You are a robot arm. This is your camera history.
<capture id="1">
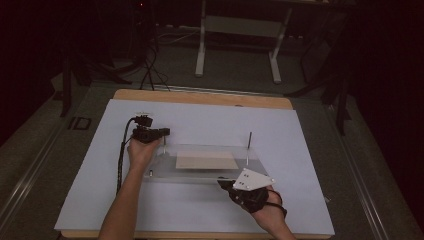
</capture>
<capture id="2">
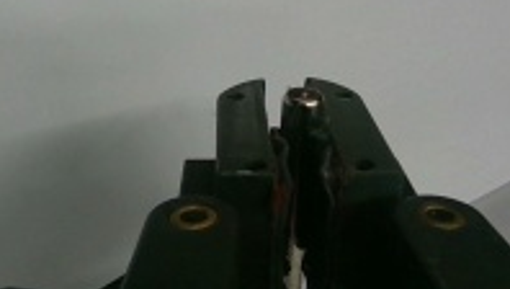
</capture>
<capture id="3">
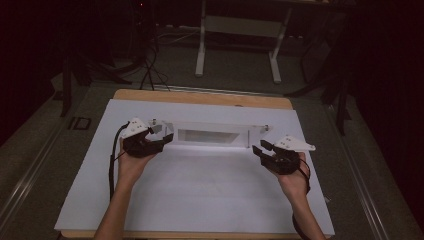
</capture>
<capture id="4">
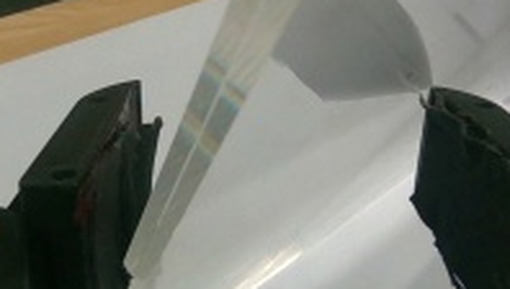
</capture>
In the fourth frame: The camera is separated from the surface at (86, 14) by 0.428 m.
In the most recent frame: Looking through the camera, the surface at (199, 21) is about 0.401 m away.
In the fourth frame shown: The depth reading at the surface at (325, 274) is 0.250 m.
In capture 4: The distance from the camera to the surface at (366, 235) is 0.269 m.
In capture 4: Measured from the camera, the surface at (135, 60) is 0.356 m away.
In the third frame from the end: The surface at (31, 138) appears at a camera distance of 0.124 m.
